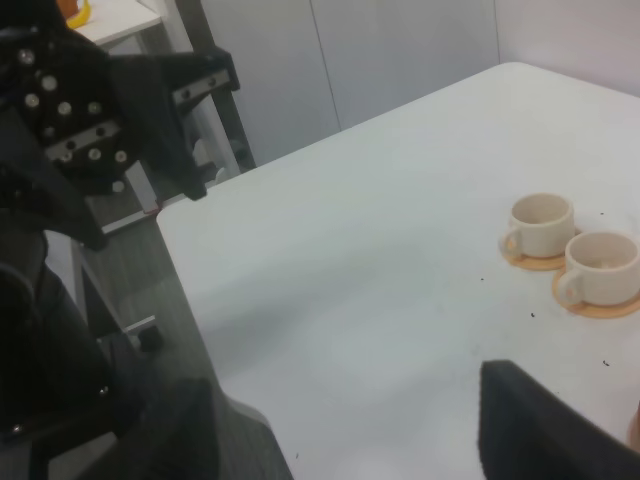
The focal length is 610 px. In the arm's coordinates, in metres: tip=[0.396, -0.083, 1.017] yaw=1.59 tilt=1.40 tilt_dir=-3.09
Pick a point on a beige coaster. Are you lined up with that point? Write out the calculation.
Beige coaster: at (590, 310)
Spot straight below the gripper: below the image
Offset right in the image ≈ 0.174 m
Offset up in the image ≈ 0.270 m
Image right, in the arm's axes = (cos(yaw), sin(yaw)) = (cos(1.59), sin(1.59)) = (-0.019, 1.000)
Image up, in the arm's axes = (-sin(yaw), cos(yaw)) = (-1.000, -0.019)
Move = offset right × image right + offset up × image up = 0.174 × (-0.019, 1.000) + 0.270 × (-1.000, -0.019) = (-0.273, 0.169) m
New position = tip + move = (0.396, -0.083) + (-0.273, 0.169) = (0.123, 0.086) m
Length of the move = √((-0.273)² + 0.169²) = 0.321 m
Lined up (within 0.02 m)? 0.321 ≥ 0.02, so no
